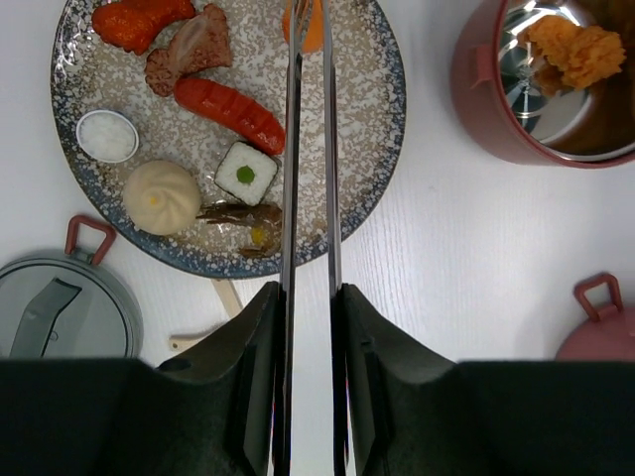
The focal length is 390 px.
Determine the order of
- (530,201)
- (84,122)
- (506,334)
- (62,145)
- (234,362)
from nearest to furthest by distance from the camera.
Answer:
(234,362)
(84,122)
(62,145)
(530,201)
(506,334)

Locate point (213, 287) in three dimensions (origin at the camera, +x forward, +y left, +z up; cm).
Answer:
(35.3, 9.6, -4.1)

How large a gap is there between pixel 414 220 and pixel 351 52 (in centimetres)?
15.0

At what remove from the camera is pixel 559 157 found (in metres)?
0.245

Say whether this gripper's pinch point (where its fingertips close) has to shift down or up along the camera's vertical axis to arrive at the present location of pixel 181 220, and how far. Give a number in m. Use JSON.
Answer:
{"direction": "up", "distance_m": 0.036}

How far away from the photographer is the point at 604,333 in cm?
34.3

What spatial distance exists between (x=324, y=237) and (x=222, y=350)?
0.251 m

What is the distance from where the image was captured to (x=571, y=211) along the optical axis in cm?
34.6

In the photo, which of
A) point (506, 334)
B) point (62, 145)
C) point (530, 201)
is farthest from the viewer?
point (506, 334)

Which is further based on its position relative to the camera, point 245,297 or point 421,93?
point 245,297

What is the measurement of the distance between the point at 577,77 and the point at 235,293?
1.098ft

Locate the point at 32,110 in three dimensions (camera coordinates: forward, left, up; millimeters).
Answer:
(316, 237, 108)

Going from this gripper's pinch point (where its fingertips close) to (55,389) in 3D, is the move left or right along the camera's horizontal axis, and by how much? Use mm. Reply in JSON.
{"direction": "left", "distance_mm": 20}

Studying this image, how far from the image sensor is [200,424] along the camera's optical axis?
1.76 inches

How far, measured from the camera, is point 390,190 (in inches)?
13.36

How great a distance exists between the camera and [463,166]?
0.336 m

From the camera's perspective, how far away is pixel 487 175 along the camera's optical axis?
338 mm

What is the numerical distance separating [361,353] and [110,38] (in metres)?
0.308

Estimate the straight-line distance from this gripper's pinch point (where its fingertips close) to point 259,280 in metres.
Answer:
0.210

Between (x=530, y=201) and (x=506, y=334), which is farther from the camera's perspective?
(x=506, y=334)

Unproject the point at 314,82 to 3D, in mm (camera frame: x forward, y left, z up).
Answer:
(314, 4, 129)

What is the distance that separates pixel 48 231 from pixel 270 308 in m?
0.319

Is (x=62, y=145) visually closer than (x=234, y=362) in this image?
No

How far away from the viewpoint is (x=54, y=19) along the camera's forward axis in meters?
0.302

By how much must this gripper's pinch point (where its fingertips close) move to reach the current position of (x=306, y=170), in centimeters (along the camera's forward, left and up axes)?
(17.8, 0.9, 8.0)

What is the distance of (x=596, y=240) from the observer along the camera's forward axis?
352 mm

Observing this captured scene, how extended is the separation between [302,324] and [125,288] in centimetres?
16.5
